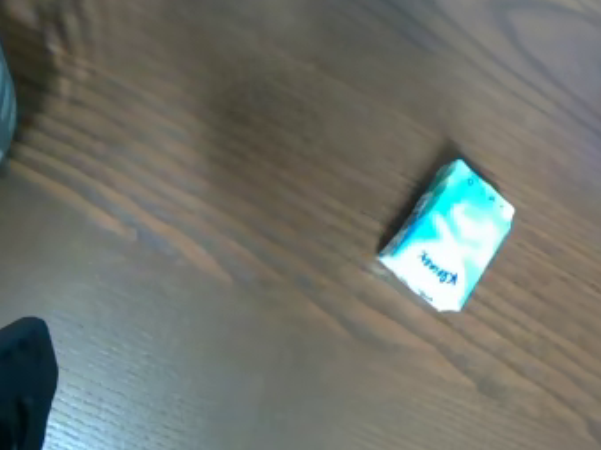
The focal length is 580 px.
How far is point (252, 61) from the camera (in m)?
0.359
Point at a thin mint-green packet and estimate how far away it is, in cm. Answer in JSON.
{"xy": [438, 254], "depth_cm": 32.8}
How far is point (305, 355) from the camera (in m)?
0.326
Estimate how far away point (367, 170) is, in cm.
36.1
